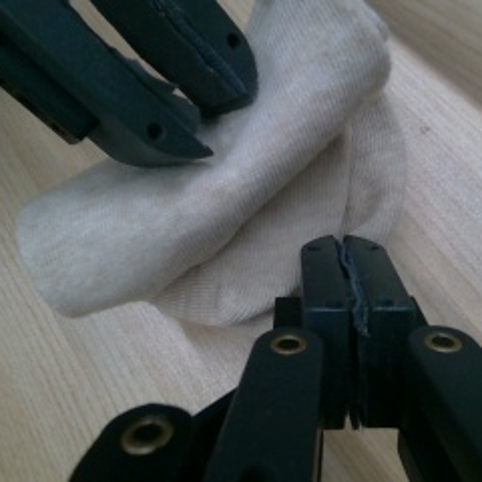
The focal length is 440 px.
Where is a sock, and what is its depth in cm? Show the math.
Position in the image: (207, 211)
Edges: (113, 306), (389, 61)
Apparent span = √((389 - 113)² + (306 - 61)²) = 369 px
Physical span ≈ 7.2 cm
Distance = focal length × physical span / apparent span = 440 × 7.2 / 369 = 8.6 cm
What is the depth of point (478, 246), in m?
0.116
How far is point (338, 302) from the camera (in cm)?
6.6
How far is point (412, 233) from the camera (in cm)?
11.9
